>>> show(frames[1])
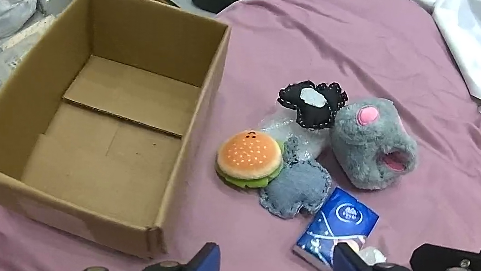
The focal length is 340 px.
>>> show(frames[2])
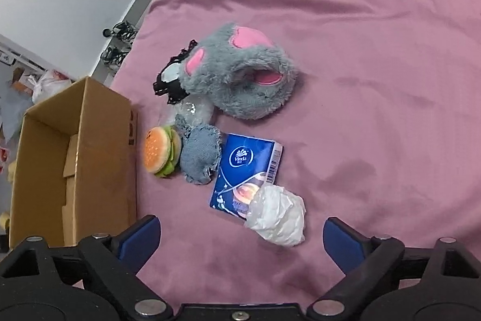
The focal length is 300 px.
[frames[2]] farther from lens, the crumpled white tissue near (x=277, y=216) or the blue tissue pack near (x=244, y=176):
The blue tissue pack.
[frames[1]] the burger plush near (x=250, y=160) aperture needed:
6 cm.
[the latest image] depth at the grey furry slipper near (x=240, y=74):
24 cm.
